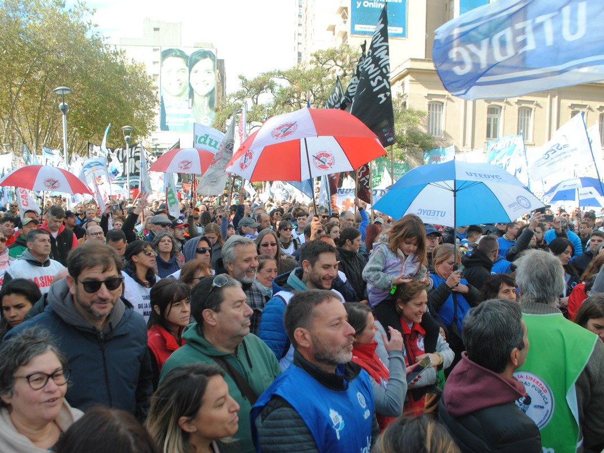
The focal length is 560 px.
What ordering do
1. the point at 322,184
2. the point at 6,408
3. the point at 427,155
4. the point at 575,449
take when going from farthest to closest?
the point at 427,155
the point at 322,184
the point at 575,449
the point at 6,408

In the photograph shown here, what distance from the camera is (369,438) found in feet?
8.24

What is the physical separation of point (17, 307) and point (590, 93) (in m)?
50.5

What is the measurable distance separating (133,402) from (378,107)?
5.16 meters

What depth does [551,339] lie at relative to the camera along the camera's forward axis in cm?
289

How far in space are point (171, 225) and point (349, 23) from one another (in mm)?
52218

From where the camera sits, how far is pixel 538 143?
45.2 meters

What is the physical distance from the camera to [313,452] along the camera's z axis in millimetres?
2244

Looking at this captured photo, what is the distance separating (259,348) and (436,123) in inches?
1692

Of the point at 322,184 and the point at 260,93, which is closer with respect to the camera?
the point at 322,184

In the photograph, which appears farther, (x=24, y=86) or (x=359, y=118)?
(x=24, y=86)

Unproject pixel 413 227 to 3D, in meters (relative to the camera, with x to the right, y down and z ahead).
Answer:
(0.96, 0.01, 4.83)

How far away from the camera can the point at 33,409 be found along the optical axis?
2.25 m

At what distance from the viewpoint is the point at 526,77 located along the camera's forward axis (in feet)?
12.4

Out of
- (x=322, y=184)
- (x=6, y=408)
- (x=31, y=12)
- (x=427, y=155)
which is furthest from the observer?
(x=427, y=155)

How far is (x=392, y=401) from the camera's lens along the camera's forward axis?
2.87 metres

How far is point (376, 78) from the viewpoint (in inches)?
285

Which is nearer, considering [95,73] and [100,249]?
[100,249]

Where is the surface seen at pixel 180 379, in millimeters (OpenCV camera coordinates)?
(-500, 627, 2312)

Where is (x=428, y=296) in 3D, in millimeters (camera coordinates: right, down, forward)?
(1106, 613, 4888)

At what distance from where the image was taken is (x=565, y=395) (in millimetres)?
2823

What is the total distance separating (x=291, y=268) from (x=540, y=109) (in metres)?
45.1

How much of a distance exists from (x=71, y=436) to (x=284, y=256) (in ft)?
15.4
